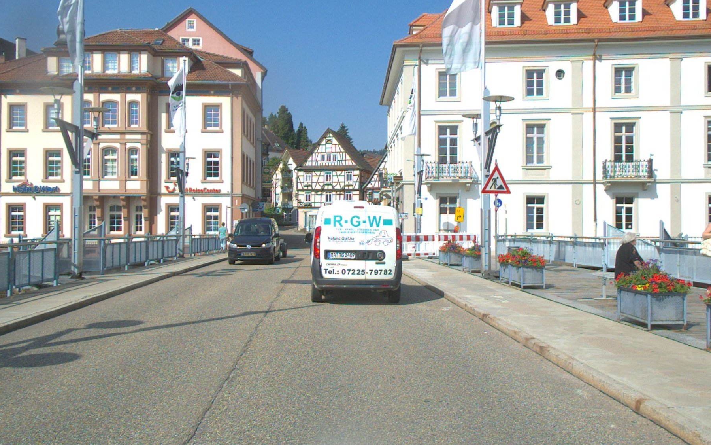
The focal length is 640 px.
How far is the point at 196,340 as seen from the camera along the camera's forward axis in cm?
829

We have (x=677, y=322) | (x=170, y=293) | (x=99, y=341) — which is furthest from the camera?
(x=170, y=293)

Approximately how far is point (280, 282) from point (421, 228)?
18.0 metres

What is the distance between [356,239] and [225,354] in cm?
512

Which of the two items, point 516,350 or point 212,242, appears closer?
point 516,350

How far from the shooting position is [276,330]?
892cm

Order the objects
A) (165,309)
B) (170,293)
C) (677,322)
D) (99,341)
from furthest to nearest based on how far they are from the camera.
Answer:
(170,293)
(165,309)
(677,322)
(99,341)

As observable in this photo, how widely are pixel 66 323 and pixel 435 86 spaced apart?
26.9 m

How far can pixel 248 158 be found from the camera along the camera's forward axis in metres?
47.4

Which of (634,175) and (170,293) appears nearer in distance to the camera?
(170,293)

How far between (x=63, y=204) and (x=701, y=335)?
42479 mm

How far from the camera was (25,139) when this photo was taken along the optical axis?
43144 mm

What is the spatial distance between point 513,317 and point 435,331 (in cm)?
141

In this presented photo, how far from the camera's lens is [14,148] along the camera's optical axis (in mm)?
43141

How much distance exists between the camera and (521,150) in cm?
3311

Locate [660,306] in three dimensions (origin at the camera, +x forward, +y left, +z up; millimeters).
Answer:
(8559, -4112, -1076)

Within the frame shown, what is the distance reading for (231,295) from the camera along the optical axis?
13.4 metres

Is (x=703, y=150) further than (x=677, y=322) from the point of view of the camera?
Yes

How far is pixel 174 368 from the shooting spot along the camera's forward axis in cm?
668

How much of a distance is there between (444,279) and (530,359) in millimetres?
9247

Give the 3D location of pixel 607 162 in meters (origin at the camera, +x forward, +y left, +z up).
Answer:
(32.53, -12.92, 2.94)

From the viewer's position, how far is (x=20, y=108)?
43.4m

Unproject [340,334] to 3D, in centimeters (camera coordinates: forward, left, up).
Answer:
(865, 20, -144)
